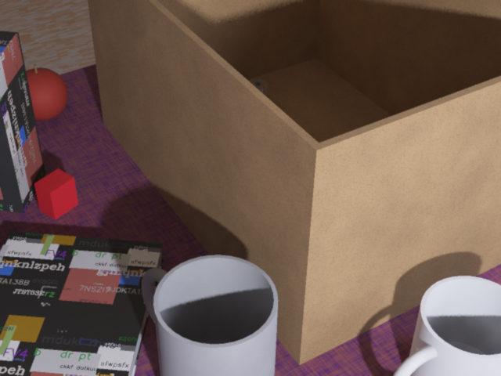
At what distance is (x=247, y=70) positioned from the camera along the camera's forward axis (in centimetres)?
97.8

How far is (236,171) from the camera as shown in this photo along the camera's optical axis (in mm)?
634

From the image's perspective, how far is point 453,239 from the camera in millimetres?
673

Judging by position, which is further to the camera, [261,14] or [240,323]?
[261,14]

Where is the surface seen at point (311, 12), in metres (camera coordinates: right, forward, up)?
(0.076, 0.982, 0.217)

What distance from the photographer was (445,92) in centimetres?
83.4

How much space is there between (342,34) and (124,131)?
29.6cm

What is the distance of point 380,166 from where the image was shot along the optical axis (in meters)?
0.560

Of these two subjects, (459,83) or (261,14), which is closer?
(459,83)

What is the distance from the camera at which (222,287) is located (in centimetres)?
62.7

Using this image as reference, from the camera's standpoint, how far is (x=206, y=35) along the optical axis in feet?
3.002

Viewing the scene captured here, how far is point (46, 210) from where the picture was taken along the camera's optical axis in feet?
2.588

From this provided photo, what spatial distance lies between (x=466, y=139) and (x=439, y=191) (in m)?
0.047

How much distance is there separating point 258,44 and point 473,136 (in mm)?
418

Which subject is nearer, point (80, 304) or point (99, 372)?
point (99, 372)

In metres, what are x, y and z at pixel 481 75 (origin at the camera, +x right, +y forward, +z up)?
(0.227, 0.780, 0.110)

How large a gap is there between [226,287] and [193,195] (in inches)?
5.32
